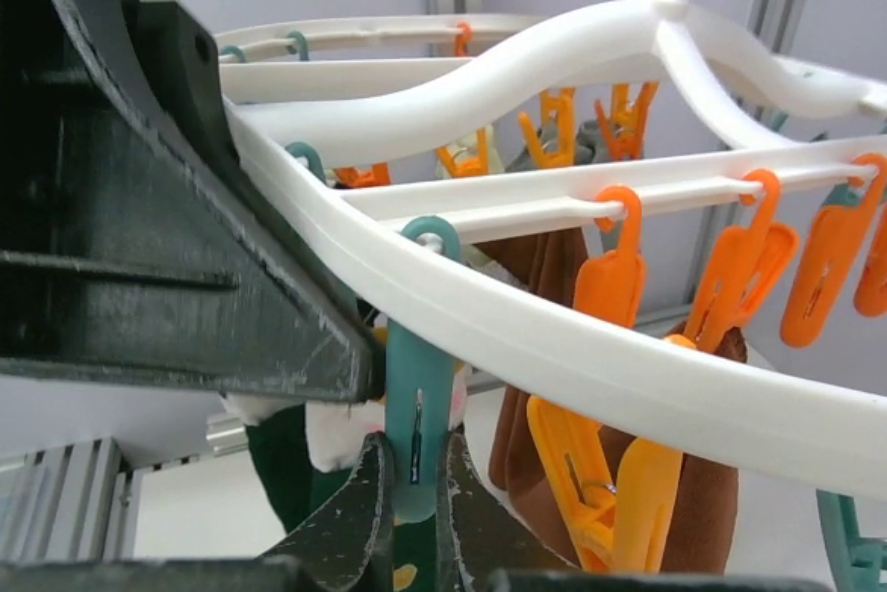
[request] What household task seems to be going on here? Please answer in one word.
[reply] Laundry
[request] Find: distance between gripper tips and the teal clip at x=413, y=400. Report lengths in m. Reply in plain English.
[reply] The distance from the fingertips to the teal clip at x=413, y=400 is 0.026 m.
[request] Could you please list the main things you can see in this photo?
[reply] I can see a white plastic hanger, coloured clips, some hanging fabric items and dark gripper parts.
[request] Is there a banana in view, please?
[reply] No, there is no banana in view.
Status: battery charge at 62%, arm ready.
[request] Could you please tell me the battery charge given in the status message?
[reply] 62%
